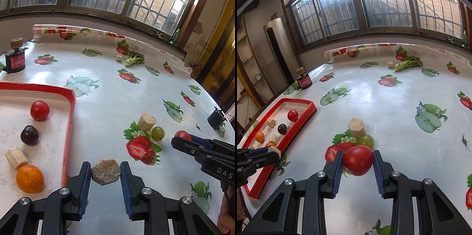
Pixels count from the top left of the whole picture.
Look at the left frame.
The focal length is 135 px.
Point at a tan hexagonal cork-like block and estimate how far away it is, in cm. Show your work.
Location: (105, 172)
Edges: (102, 159), (109, 184)
Apparent size = √((109 − 102)² + (184 − 159)²) = 26 px
True size ≈ 2.3 cm
Distance = focal length × true size / apparent size = 135 × 2.3 / 26 = 11.9 cm
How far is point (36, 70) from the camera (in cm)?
30.1
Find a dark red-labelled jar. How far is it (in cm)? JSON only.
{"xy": [15, 60], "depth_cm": 25.2}
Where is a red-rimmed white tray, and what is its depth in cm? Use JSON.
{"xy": [69, 127], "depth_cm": 18.7}
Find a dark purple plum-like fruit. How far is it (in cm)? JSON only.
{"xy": [29, 135], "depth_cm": 16.3}
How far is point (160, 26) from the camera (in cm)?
109.2
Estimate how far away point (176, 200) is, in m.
0.068
